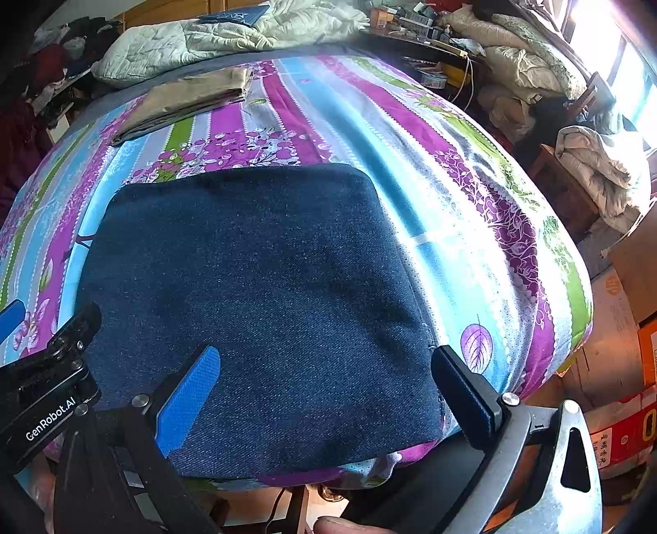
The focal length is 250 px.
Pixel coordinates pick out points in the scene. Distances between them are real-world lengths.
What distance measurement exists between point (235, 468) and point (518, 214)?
1.139 ft

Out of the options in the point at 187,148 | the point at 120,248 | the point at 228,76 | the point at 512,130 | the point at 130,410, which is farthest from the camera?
the point at 512,130

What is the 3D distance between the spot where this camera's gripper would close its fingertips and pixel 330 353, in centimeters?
1.3

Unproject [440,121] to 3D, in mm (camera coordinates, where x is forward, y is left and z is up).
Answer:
(355, -197, 271)

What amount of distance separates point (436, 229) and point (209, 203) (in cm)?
20.8

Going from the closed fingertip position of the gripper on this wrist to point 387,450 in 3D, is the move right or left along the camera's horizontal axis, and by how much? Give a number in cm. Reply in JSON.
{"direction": "right", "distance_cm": 3.0}

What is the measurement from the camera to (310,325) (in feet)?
0.481

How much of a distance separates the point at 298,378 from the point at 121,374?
0.406ft

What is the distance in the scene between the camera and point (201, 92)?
355 millimetres

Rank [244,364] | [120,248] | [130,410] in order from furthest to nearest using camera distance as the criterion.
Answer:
[120,248]
[244,364]
[130,410]

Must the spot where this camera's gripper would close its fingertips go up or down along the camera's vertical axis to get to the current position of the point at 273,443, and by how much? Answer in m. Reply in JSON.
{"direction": "down", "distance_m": 0.051}

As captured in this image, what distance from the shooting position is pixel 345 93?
40.1 cm

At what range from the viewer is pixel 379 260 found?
0.167m

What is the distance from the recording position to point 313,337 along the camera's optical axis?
0.143m

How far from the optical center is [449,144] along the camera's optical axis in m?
0.316

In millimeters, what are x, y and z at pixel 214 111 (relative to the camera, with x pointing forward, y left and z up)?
(360, 208, 300)

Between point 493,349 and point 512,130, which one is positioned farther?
point 512,130

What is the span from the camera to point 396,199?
0.813 feet

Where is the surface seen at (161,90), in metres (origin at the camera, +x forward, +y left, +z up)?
(0.395, 0.407, 0.453)

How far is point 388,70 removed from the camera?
56.2 cm

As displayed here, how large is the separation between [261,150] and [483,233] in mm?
277

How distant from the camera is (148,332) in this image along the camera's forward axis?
0.453ft

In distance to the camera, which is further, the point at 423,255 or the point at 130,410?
the point at 423,255

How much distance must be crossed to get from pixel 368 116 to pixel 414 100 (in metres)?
0.157

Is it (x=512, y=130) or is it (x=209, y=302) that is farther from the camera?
(x=512, y=130)

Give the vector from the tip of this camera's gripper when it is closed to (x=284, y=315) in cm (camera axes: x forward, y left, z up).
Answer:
(2.0, 2.7, 1.3)

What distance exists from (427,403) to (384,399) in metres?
0.026
